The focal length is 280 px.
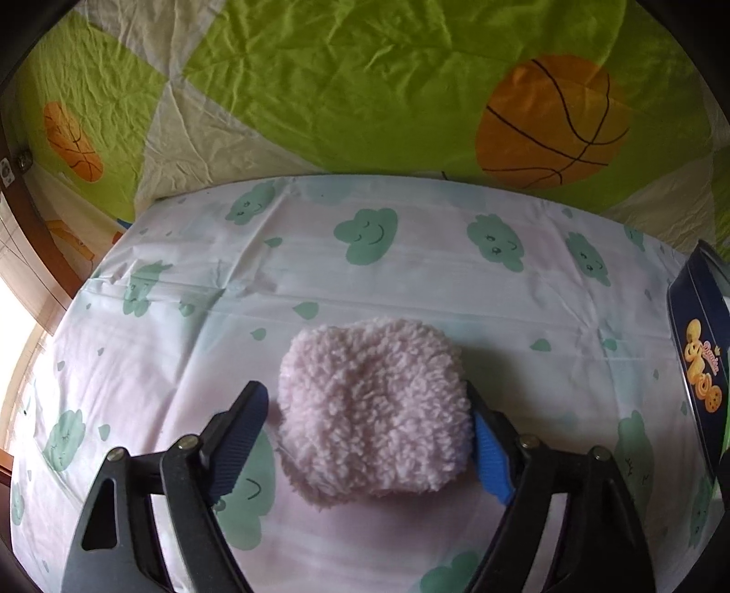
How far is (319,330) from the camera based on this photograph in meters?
0.106

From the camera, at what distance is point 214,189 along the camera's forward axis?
258 millimetres

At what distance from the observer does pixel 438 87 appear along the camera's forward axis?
0.141m

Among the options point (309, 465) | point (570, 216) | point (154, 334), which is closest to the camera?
point (309, 465)

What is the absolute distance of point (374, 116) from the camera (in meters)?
0.171

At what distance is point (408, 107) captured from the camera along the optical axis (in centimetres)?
16.1

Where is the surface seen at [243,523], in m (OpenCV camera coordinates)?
(-0.047, 0.089, 0.085)

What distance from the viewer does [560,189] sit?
200mm

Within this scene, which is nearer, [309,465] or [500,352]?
[309,465]

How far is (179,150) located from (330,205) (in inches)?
6.86

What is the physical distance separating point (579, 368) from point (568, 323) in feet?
0.104

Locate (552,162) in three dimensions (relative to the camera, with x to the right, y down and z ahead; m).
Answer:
(0.172, -0.131, 0.173)

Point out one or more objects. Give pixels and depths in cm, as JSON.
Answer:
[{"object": "cloud-print tablecloth", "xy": [411, 274], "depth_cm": 16.7}]

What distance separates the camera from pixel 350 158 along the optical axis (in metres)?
0.218

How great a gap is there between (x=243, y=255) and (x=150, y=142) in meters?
0.190

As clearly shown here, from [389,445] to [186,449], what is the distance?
6.4cm

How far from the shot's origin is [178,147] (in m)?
0.201

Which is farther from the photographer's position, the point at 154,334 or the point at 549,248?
the point at 549,248
